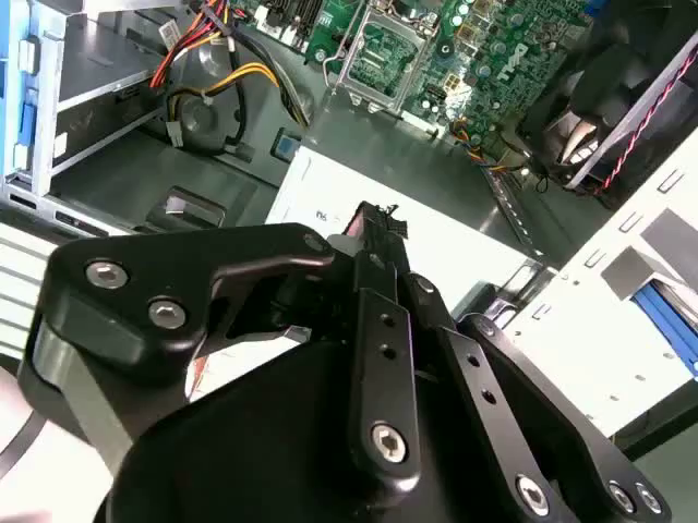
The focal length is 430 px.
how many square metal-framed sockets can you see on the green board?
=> There is one square metal-framed socket on the green board.
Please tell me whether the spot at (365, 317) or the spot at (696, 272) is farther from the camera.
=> spot at (696, 272)
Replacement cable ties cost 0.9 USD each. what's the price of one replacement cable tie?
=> One replacement cable tie costs 0.9 USD.
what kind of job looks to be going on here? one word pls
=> Servicing
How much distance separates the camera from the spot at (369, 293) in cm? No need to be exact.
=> 10
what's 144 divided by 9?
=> It's 16
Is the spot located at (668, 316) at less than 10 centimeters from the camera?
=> No
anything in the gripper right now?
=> Nothing clearly visible
